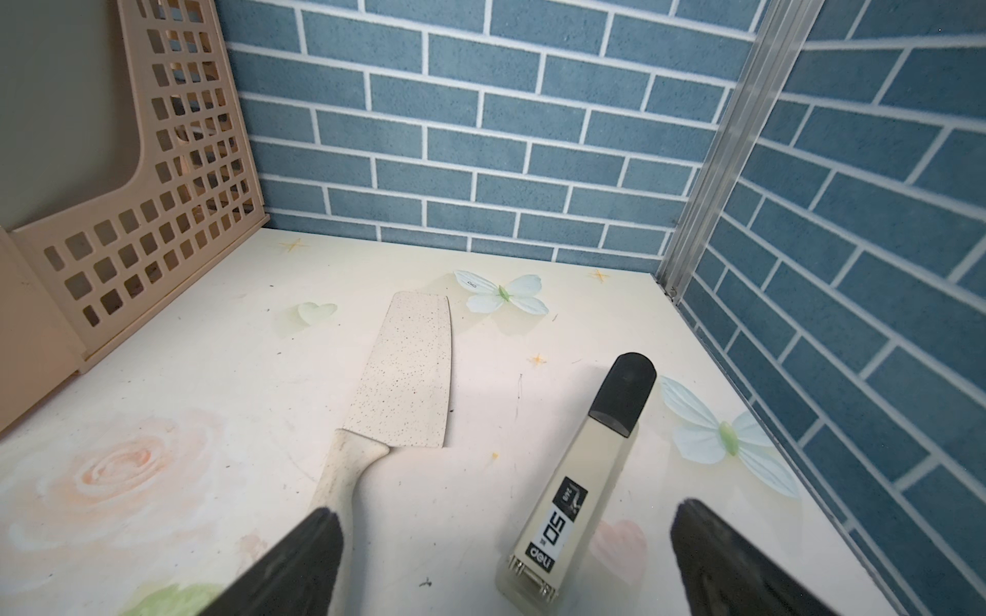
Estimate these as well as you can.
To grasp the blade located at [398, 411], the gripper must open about 0.073m.
